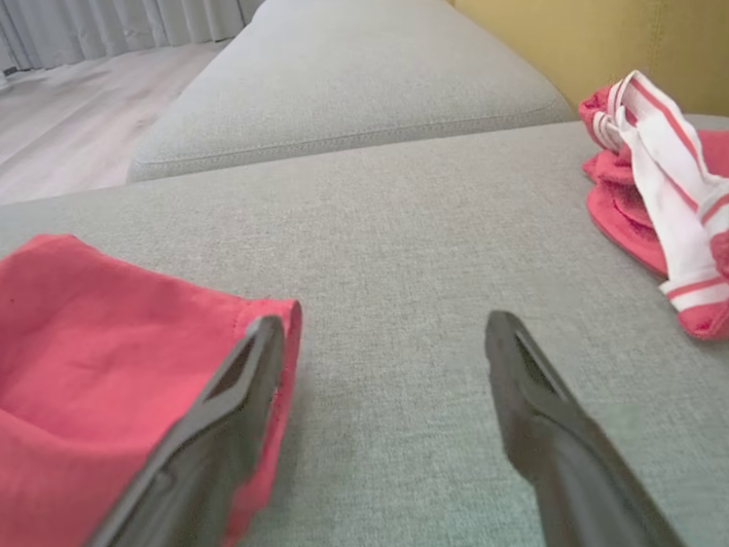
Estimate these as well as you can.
which of the point at [270, 268] and the garment at pixel [27, 362] does the camera see from farther away -> The point at [270, 268].
Please tell me the depth of the point at [48, 153] as seen from the camera. -> 73.7 in.
Tell me the distance between the garment at pixel [27, 362] and the point at [270, 268]. -> 4.7 in.
Determine whether the point at [124, 30] is located at a distance greater than 70 in from the camera. Write 1 for yes and 0 for no. -> 1
What's the depth to the point at [485, 13]? -> 42.7 in.
At what distance from the camera does the point at [642, 246] appear? -> 9.3 in.
How far is the point at [48, 153] away from the point at [334, 248]? -> 79.0 in.
